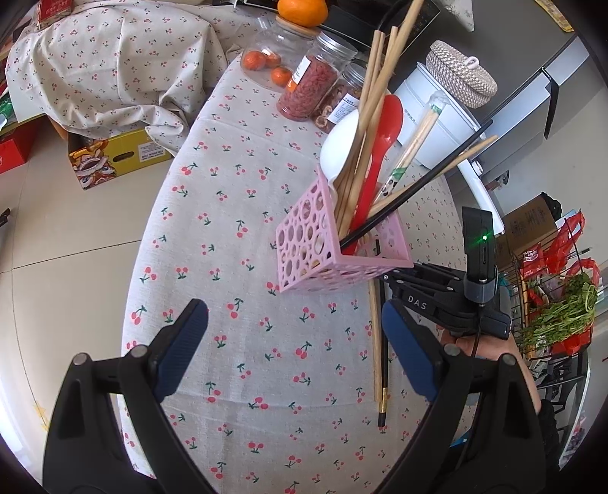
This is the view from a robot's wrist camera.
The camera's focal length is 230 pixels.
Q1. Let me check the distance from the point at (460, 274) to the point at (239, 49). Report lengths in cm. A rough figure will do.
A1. 57 centimeters.

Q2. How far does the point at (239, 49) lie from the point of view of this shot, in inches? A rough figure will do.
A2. 15 inches.

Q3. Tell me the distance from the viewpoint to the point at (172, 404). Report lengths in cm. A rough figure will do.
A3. 13 centimeters.

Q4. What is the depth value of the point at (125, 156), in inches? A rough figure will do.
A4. 17 inches.

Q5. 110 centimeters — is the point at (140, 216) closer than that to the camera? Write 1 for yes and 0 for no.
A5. 1

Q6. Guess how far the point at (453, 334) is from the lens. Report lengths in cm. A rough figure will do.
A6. 17 centimeters.

